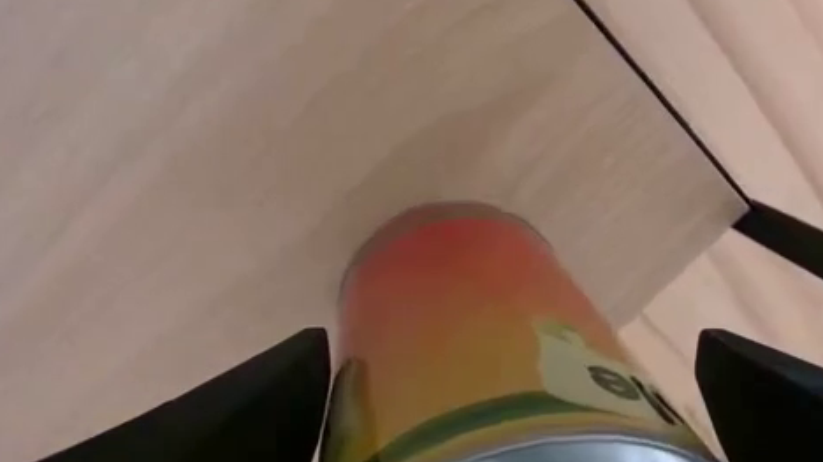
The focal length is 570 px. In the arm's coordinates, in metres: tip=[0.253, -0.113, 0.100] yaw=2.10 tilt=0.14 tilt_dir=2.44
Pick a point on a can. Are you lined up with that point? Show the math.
Can: at (514, 452)
Where the gripper would land: (525, 349)
Offset right in the image ≈ -0.011 m
Offset up in the image ≈ 0.010 m, ignoring height (the point only appears below the landing spot because of the viewpoint)
Image right, in the arm's axes = (cos(yaw), sin(yaw)) = (cos(2.10), sin(2.10)) = (-0.505, 0.863)
Image up, in the arm's axes = (-sin(yaw), cos(yaw)) = (-0.863, -0.505)
Move = offset right × image right + offset up × image up = -0.011 × (-0.505, 0.863) + 0.010 × (-0.863, -0.505) = (-0.003, -0.015) m
New position = tip + move = (0.253, -0.113) + (-0.003, -0.015) = (0.250, -0.128) m
Distance to move = √((-0.003)² + (-0.015)²) = 0.015 m
Lined up (within 0.02 m)? 0.015 < 0.02, so yes
